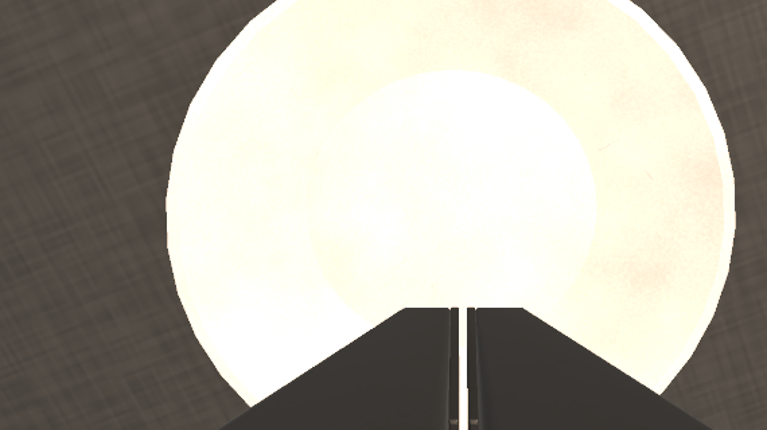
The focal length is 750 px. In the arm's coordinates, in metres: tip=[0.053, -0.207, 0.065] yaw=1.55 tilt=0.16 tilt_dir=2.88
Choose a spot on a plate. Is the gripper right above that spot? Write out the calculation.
Plate: pixel (450, 168)
Spot straight below the gripper: (446, 158)
Error right in the picture ≈ 0.000 m
Error up in the picture ≈ -0.003 m
Picture right, in the arm's axes = (cos(yaw), sin(yaw)) = (cos(1.55), sin(1.55)) = (0.021, 1.000)
Picture up, in the arm's axes = (-sin(yaw), cos(yaw)) = (-1.000, 0.021)
Move = error right × picture right + error up × picture up = 0.000 × (0.021, 1.000) + (-0.003) × (-1.000, 0.021) = (0.003, 0.000) m
Goal = tip + move = (0.053, -0.207) + (0.003, 0.000) = (0.056, -0.207) m
Length of the move = √(0.003² + 0.000²) = 0.003 m
Lined up (within 0.02 m)? 0.003 < 0.02, so yes
